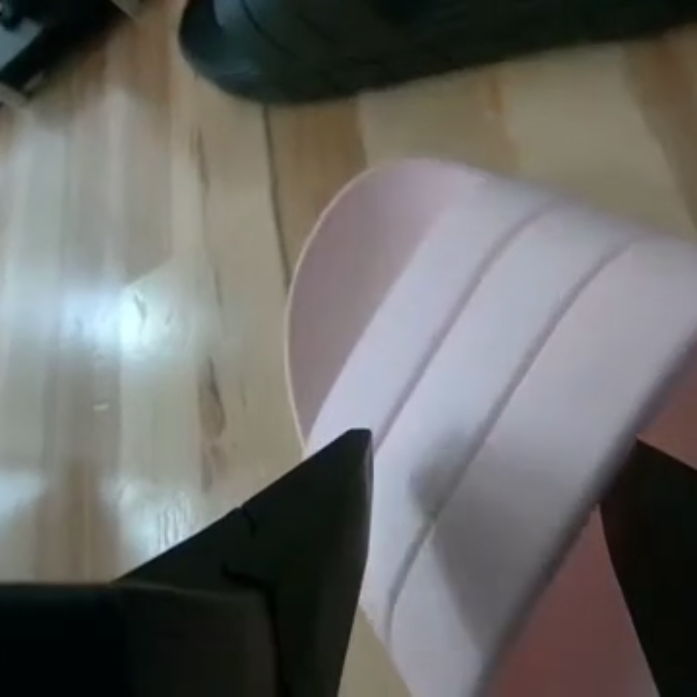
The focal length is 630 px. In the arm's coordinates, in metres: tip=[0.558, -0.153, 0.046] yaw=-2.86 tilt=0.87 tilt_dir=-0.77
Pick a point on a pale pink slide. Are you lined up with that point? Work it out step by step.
Pale pink slide: at (523, 332)
Going straight down, the gripper lands at: (497, 463)
Offset right in the image: about 0.009 m
Offset up in the image: about 0.021 m
Image right, in the arm's axes = (cos(yaw), sin(yaw)) = (cos(-2.86), sin(-2.86)) = (-0.961, -0.278)
Image up, in the arm's axes = (-sin(yaw), cos(yaw)) = (0.278, -0.961)
Move = offset right * image right + offset up * image up = 0.009 * (-0.961, -0.278) + 0.021 * (0.278, -0.961) = (-0.003, -0.023) m
Target = tip + move = (0.558, -0.153) + (-0.003, -0.023) = (0.555, -0.176) m
Length of the move = sqrt((-0.003)^2 + (-0.023)^2) = 0.023 m
Lined up (within 0.02 m)? 0.023 >= 0.02, so no
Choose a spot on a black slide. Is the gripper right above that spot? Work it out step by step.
Black slide: at (277, 49)
Going straight down, the gripper lands at: (497, 463)
Offset right in the image: about -0.082 m
Offset up in the image: about 0.154 m
Image right, in the arm's axes = (cos(yaw), sin(yaw)) = (cos(-2.86), sin(-2.86)) = (-0.961, -0.278)
Image up, in the arm's axes = (-sin(yaw), cos(yaw)) = (0.278, -0.961)
Move = offset right * image right + offset up * image up = -0.082 * (-0.961, -0.278) + 0.154 * (0.278, -0.961) = (0.122, -0.125) m
Target = tip + move = (0.558, -0.153) + (0.122, -0.125) = (0.680, -0.278) m
Length of the move = sqrt(0.122^2 + (-0.125)^2) = 0.175 m
Lined up (within 0.02 m)? 0.175 >= 0.02, so no
